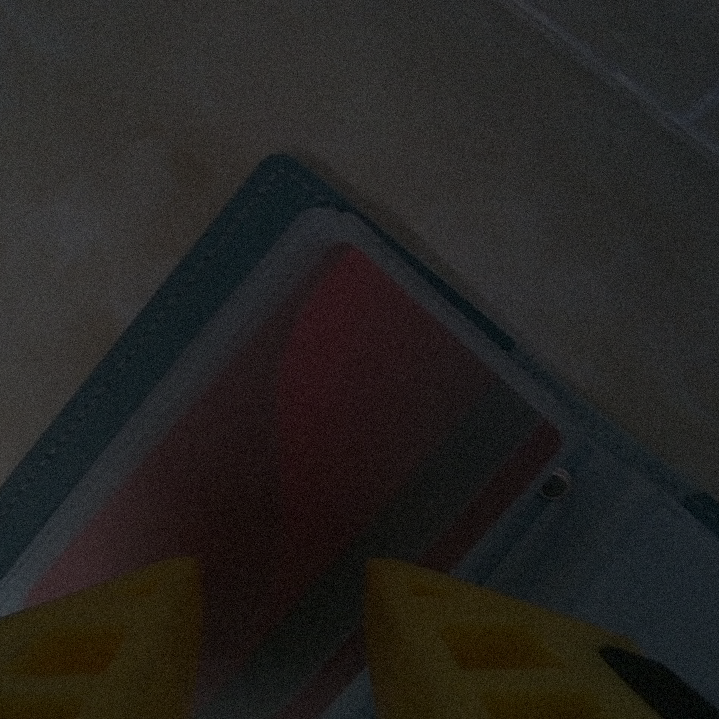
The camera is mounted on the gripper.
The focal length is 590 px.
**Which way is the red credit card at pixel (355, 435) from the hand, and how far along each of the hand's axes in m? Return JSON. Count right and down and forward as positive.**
{"right_m": 0.013, "down_m": -0.016, "forward_m": 0.020}

